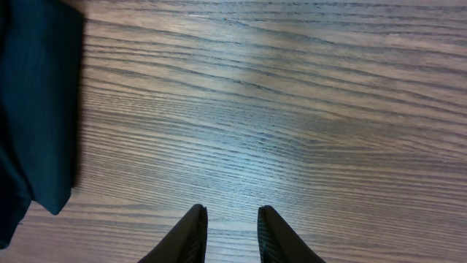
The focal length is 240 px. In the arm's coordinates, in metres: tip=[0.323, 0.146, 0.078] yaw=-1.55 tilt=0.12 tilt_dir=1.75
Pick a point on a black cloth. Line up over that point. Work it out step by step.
Black cloth: at (33, 102)
Where the gripper would land: (246, 127)
Gap right in the image ≈ -0.151 m
Gap up in the image ≈ 0.019 m
Image right, in the arm's axes = (cos(yaw), sin(yaw)) = (cos(-1.55), sin(-1.55)) = (0.021, -1.000)
Image up, in the arm's axes = (-sin(yaw), cos(yaw)) = (1.000, 0.021)
Move = gap right * image right + gap up * image up = -0.151 * (0.021, -1.000) + 0.019 * (1.000, 0.021) = (0.016, 0.151) m
Target = tip + move = (0.323, 0.146) + (0.016, 0.151) = (0.339, 0.297) m
Length of the move = sqrt(0.016^2 + 0.151^2) = 0.152 m
Lined up to begin with (within 0.02 m)? 0.152 >= 0.02, so no
